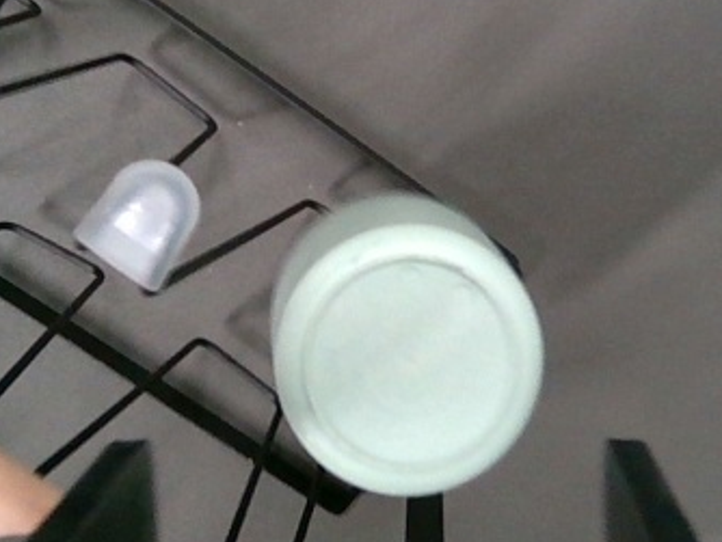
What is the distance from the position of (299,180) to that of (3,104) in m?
0.12

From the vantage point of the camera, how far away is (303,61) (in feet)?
1.02

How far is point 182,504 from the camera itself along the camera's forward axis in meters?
0.37

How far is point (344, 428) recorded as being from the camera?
0.18 metres

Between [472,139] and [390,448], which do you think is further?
[472,139]

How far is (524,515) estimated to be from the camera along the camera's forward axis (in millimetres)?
364

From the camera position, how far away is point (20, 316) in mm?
346

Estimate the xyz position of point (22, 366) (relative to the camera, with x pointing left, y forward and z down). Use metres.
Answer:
(0.135, 0.350, 0.037)

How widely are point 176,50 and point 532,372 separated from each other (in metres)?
0.20

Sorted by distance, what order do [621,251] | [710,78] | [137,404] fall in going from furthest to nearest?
[137,404] → [621,251] → [710,78]

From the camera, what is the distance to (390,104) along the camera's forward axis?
31.5 cm

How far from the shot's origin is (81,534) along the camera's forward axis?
5.10 inches

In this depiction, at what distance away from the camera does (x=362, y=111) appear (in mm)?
316

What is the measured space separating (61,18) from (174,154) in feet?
0.21

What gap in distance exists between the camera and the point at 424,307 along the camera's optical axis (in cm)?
17.2

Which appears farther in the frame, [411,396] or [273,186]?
[273,186]

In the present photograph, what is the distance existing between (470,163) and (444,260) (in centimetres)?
15.5

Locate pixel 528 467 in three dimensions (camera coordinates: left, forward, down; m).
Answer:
(-0.071, 0.357, 0.082)

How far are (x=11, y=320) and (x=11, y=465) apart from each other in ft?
0.62

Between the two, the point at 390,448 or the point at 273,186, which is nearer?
the point at 390,448

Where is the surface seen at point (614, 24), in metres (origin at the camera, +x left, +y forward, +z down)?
(-0.096, 0.301, -0.092)

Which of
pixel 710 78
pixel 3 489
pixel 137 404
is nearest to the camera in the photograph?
pixel 3 489

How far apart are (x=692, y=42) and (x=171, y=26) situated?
7.72 inches
